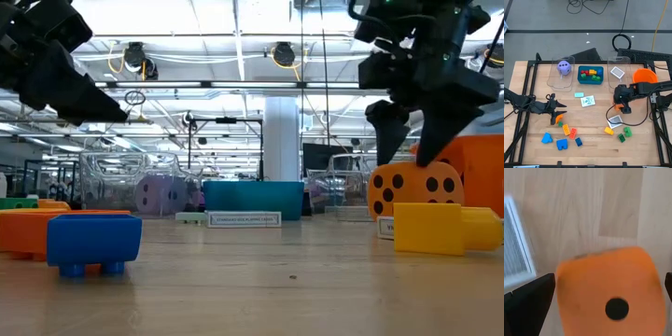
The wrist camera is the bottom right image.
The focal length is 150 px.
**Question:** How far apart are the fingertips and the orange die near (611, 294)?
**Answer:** 1.2 cm.

